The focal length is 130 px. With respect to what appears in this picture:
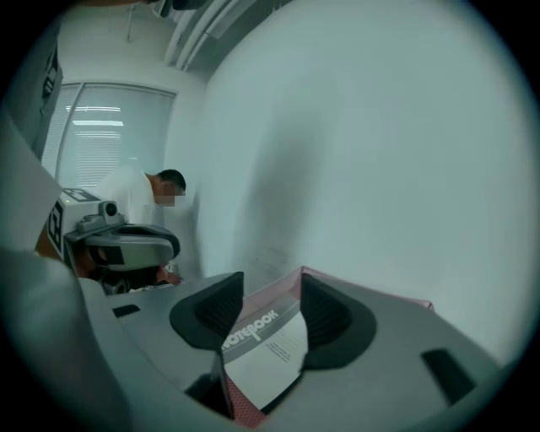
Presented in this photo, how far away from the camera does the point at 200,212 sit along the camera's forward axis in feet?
2.906

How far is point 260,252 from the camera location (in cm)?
45.4

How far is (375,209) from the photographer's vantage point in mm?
218

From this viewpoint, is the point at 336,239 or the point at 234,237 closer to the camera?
the point at 336,239

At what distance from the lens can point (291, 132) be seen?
1.131ft

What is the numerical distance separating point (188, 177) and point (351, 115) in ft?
4.182

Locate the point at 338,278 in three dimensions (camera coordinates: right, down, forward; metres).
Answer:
(0.165, 0.157, 0.268)

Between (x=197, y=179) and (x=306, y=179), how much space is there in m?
0.918

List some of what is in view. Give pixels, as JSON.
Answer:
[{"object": "notebook", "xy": [271, 345]}]

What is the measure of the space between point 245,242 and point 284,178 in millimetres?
300

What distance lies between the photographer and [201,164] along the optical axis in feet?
2.854

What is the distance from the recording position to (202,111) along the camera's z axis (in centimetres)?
97.0

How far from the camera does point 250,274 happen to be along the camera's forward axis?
19.63 inches

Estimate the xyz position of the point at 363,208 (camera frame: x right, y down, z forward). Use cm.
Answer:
(19.6, -0.9, 23.5)

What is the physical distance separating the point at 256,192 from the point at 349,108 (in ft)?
1.240

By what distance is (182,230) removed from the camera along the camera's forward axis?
1038mm

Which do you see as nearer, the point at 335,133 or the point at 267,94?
the point at 335,133

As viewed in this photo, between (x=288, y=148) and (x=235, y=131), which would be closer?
(x=288, y=148)
